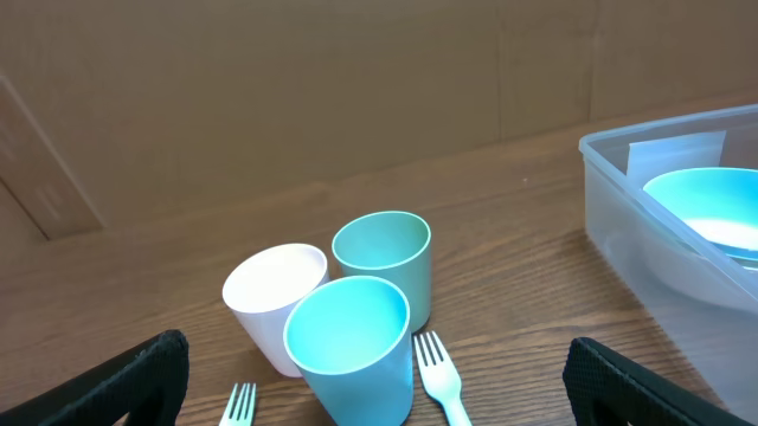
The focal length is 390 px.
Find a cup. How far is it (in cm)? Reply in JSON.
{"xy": [272, 279], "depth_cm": 30.2}
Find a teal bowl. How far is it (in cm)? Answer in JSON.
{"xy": [708, 194], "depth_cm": 33.0}
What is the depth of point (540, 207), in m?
0.435
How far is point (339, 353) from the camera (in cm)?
27.0
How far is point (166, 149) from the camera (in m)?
0.564
